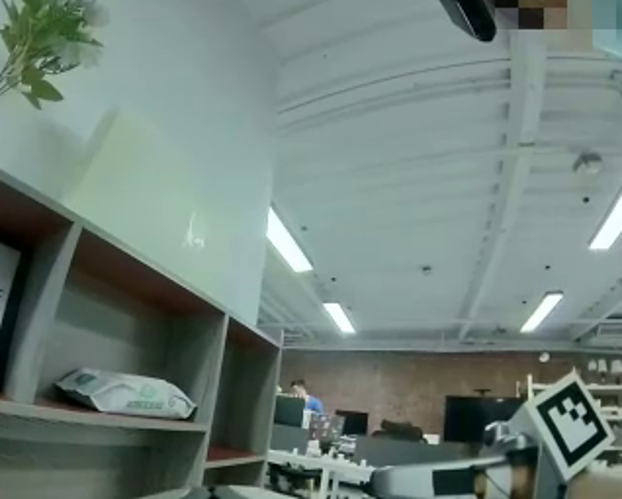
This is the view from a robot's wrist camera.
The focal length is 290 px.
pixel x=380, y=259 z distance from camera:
3.47 m.
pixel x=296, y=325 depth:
4.74 m.
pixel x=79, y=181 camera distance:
0.40 m.
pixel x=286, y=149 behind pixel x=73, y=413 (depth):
2.04 m.
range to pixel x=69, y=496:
0.23 m.
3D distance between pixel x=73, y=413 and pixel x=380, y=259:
3.42 m.
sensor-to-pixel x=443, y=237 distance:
3.08 m.
